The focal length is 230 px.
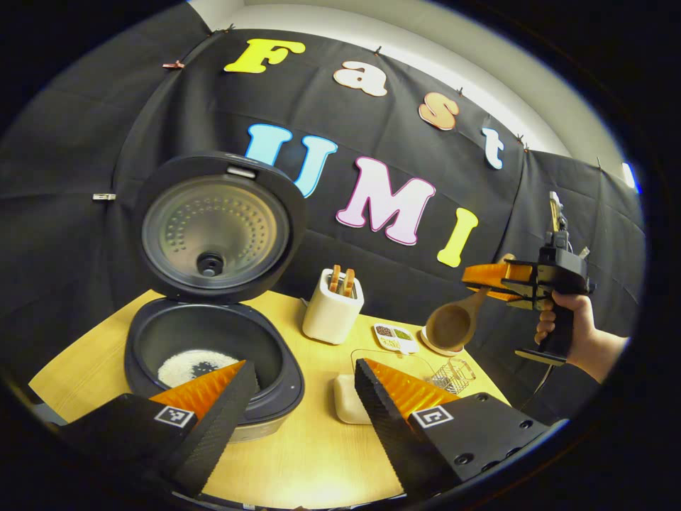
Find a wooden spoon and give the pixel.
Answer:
(450,325)

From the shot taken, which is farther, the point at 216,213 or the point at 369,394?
the point at 216,213

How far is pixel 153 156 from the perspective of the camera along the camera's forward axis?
1.830 ft

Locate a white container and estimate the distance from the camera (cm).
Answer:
[347,400], 33.0 cm

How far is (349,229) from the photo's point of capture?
827 millimetres

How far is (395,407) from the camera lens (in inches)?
3.14

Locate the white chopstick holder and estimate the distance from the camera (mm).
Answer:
(334, 309), 535 mm

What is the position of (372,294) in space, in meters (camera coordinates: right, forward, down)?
(0.134, 0.907, 0.177)

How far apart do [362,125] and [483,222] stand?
75.1 cm

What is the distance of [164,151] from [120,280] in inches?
23.74

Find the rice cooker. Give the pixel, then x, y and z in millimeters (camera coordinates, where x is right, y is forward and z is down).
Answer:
[278, 397], at (-62, 199, 180)

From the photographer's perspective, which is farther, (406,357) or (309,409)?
(406,357)

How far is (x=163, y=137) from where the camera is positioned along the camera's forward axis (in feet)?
1.830

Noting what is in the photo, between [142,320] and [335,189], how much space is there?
73.0cm

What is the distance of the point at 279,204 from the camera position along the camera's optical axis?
266 mm

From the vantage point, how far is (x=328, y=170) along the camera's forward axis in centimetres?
76.3

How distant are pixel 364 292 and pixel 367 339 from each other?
0.275 m

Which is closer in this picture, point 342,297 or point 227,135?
point 342,297

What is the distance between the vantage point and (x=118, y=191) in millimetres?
502

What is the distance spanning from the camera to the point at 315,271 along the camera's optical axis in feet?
2.734

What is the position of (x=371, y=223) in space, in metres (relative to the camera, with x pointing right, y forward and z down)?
(0.118, 0.841, -0.134)
